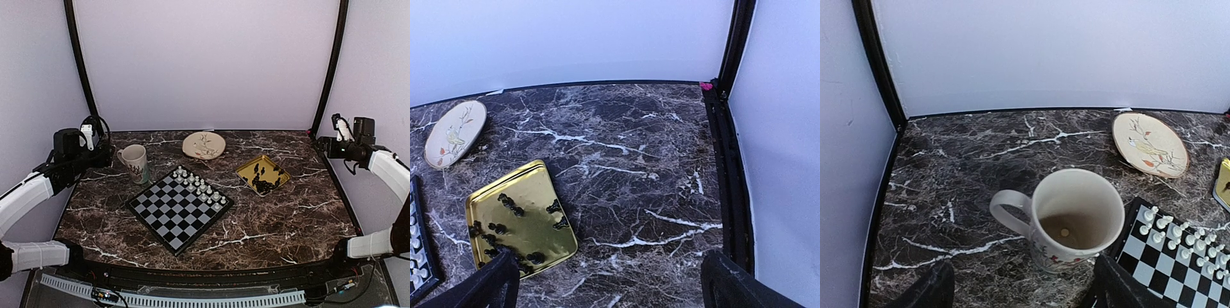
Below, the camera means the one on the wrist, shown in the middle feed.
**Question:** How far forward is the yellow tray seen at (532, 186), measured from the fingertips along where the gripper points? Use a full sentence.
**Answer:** To be level with the yellow tray seen at (532, 186), the gripper must still advance 23 cm.

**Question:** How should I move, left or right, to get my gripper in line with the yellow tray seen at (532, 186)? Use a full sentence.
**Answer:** Relative to the end effector, the yellow tray seen at (532, 186) falls on the left.

